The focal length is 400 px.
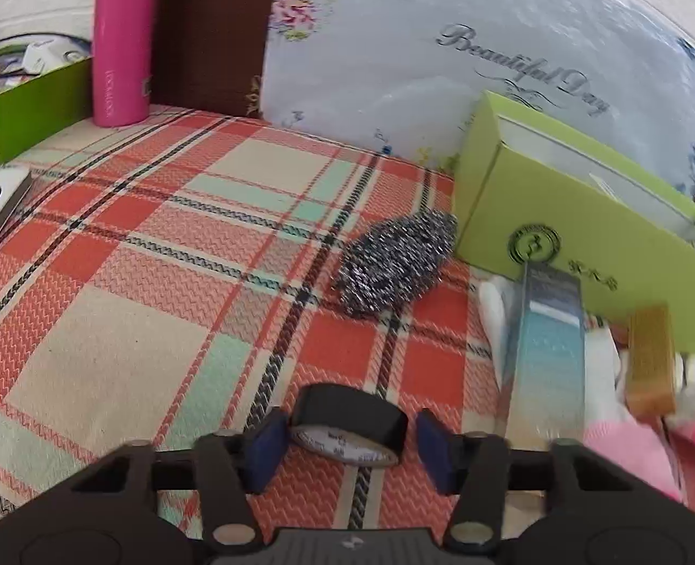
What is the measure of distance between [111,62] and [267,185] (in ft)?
0.75

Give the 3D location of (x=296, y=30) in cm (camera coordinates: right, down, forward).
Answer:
(-4.8, -24.1, 32.5)

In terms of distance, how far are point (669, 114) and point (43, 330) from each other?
0.53 m

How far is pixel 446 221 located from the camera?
0.701ft

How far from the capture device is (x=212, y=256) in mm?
220

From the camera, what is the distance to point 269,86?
370 mm

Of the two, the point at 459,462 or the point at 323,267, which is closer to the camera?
the point at 459,462

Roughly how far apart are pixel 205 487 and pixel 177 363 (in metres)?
0.11

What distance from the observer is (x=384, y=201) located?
299 millimetres

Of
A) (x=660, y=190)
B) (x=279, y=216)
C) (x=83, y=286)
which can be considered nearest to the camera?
(x=83, y=286)

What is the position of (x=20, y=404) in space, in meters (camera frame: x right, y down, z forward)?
(-0.145, 0.049, 0.127)

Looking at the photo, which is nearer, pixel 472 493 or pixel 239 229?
pixel 472 493

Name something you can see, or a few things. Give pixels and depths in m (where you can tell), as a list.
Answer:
- gold box (650, 364): 0.189 m
- green tray (6, 103)
- black tape roll (351, 420): 0.132 m
- steel wool scrubber (396, 261): 0.201 m
- pink bottle (122, 38): 0.290 m
- open light green box (600, 244): 0.225 m

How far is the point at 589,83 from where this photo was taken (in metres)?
0.29

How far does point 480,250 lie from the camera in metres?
0.26

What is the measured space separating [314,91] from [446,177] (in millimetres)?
154

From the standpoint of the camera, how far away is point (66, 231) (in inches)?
8.18

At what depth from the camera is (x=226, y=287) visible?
20.5 cm
